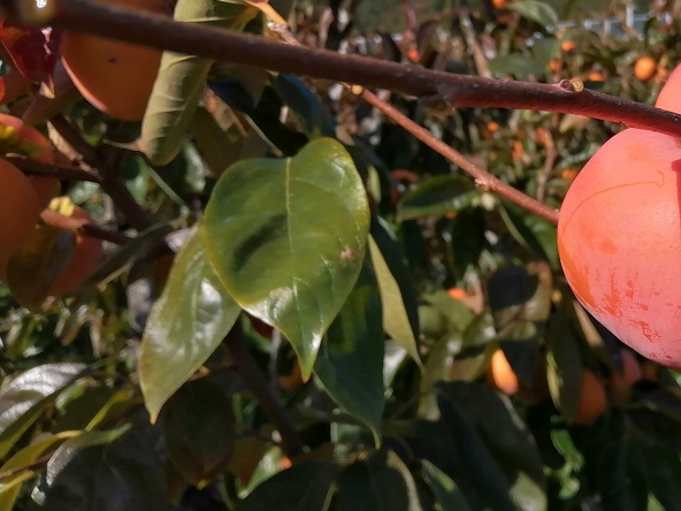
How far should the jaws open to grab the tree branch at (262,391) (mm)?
A grasp on the tree branch at (262,391) requires a jaw opening of about 9 millimeters.
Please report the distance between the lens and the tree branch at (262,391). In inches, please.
The tree branch at (262,391) lies at roughly 19.9 inches from the camera.
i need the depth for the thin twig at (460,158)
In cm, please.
The thin twig at (460,158) lies at roughly 42.2 centimeters from the camera.
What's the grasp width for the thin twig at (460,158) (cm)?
To grasp the thin twig at (460,158), the gripper must open about 0.5 centimeters.
